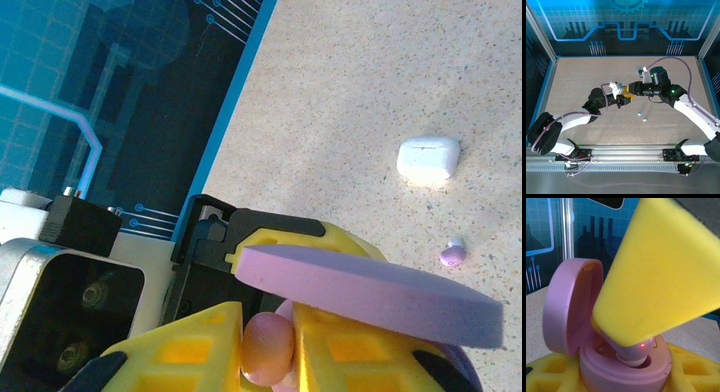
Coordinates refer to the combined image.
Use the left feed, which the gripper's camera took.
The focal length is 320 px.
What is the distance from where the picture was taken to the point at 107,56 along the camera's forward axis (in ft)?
1.955

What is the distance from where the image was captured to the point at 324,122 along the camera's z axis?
0.477 meters

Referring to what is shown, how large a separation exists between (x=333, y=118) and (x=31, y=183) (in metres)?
0.546

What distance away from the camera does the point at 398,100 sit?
392mm

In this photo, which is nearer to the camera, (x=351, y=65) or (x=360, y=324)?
(x=360, y=324)

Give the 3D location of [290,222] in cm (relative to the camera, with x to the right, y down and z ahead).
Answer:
(1.1, 1.0, 11.7)

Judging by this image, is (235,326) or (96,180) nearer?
(235,326)

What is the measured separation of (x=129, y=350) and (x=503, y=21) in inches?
16.99

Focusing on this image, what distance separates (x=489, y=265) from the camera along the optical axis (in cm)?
28.1

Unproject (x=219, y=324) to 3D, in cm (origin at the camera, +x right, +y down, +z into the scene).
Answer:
(-1.0, 3.0, 7.6)

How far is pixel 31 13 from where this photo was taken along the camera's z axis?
1.705ft

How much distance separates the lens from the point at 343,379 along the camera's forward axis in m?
0.054

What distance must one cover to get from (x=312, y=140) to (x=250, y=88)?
23.9 centimetres

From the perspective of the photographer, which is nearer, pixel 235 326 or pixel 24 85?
pixel 235 326

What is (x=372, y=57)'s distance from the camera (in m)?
0.440

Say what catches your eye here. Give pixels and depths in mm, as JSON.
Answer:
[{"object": "loose purple earbud", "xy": [452, 256], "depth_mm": 294}, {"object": "speckled tabletop", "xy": [352, 96], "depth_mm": 449}, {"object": "closed white case", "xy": [427, 159], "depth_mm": 325}]

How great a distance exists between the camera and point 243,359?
8.2 cm
